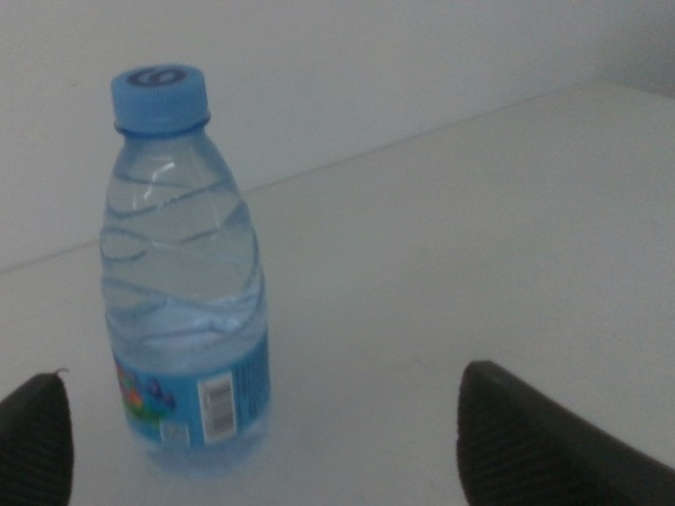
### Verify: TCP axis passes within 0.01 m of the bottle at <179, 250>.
No.

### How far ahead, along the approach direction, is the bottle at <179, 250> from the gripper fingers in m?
0.101 m.

